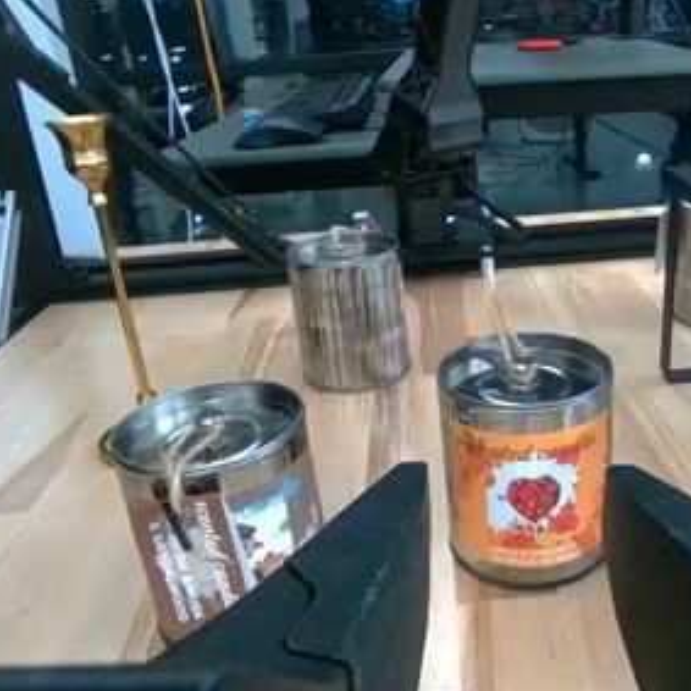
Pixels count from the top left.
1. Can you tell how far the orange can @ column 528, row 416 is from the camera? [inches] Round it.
Approximately 12in.
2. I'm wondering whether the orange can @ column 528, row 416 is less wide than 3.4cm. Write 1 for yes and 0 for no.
0
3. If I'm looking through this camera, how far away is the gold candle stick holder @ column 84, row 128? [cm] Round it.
Approximately 41cm.
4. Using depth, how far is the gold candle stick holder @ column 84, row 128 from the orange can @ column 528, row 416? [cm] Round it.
Approximately 28cm.
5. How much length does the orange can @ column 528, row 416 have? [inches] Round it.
Approximately 4in.
